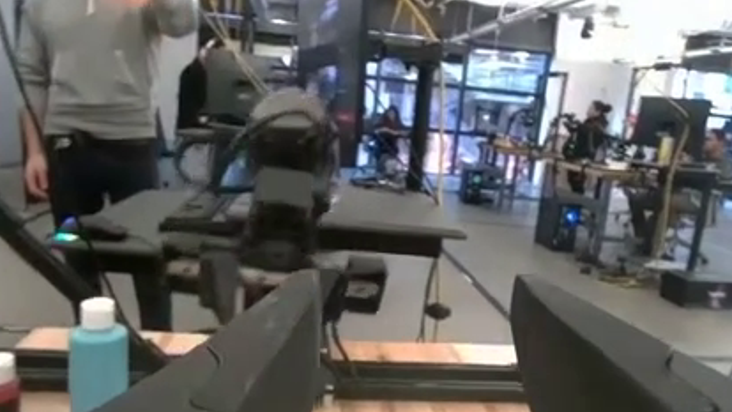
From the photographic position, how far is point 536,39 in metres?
5.731

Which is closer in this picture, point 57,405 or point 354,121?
point 57,405

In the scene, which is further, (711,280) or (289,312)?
(711,280)

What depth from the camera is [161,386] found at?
6.5cm

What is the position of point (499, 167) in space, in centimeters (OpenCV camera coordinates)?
(139.5, -39.9, 597.9)

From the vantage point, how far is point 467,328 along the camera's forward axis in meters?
3.295

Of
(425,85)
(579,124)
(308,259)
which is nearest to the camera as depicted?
(308,259)

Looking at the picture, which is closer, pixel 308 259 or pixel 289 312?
pixel 289 312

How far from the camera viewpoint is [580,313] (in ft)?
0.274

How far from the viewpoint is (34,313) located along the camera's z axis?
2.718m

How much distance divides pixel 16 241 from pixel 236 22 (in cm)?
501.4

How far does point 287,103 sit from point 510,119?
560.2 cm

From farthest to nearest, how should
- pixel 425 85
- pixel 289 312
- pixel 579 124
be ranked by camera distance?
pixel 579 124
pixel 425 85
pixel 289 312

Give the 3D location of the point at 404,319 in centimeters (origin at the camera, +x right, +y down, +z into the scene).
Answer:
(21.8, 64.3, 321.8)

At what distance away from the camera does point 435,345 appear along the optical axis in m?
0.897

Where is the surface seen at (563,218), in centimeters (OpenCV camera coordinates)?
(180.0, 11.6, 519.2)

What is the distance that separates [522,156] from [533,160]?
0.423 ft

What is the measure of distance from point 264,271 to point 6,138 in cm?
456.3

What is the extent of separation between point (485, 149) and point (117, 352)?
5.690 m

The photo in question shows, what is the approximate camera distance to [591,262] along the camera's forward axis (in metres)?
4.794

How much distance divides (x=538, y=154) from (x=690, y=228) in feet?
4.736

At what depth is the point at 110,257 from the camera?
1042mm

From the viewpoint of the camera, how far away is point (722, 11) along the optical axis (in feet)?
17.760
